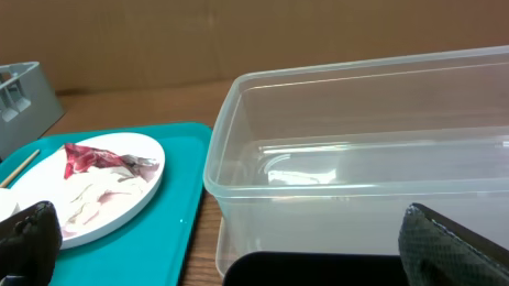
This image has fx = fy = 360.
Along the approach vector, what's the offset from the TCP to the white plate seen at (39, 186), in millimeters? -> approximately 272 mm
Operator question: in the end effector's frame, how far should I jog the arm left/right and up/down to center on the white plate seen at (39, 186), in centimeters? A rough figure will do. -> left: 23 cm; down: 21 cm
